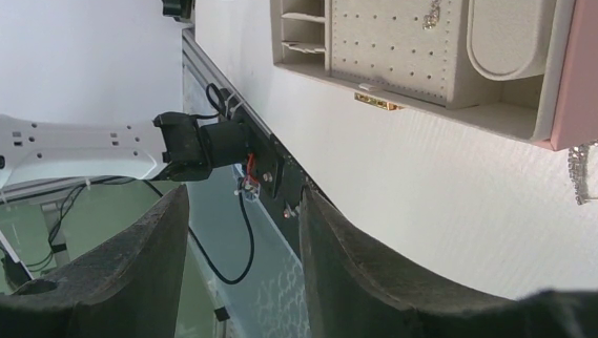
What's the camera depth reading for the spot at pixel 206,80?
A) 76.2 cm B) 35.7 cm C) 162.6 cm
A
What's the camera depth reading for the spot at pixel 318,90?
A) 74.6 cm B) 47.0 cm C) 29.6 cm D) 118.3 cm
B
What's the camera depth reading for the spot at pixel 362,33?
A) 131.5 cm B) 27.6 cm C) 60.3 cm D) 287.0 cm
B
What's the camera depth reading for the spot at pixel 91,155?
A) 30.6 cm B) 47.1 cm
B
